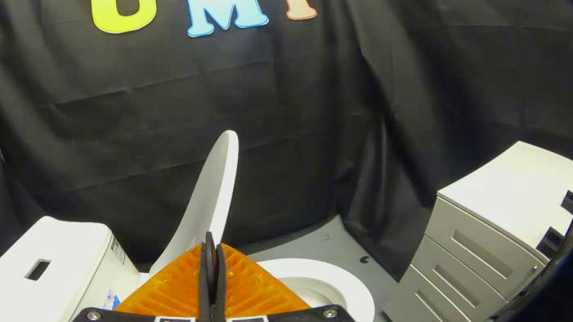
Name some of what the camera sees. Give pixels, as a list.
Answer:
- toilet lid (209, 189)

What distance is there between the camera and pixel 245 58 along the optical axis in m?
1.052

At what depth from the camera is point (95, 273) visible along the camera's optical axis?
319mm

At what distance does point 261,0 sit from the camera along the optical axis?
3.328ft

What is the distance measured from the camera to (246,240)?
125.0 centimetres

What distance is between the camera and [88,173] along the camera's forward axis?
858 mm

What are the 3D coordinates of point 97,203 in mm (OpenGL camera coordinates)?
(-760, -226, -898)

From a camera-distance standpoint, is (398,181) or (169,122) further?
(398,181)

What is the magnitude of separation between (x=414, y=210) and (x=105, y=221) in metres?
1.374

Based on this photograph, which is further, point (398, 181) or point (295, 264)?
point (398, 181)

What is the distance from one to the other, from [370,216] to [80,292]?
1.276m

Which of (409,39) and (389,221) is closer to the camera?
(409,39)

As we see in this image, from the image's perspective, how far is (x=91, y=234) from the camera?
1.294 feet

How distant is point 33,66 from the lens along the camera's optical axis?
0.623 meters

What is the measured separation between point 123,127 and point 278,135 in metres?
0.668

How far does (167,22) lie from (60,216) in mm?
1071

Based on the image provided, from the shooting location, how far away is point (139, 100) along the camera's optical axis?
2.976 ft

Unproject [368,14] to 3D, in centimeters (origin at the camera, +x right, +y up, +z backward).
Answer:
(44.8, 77.7, -107.8)
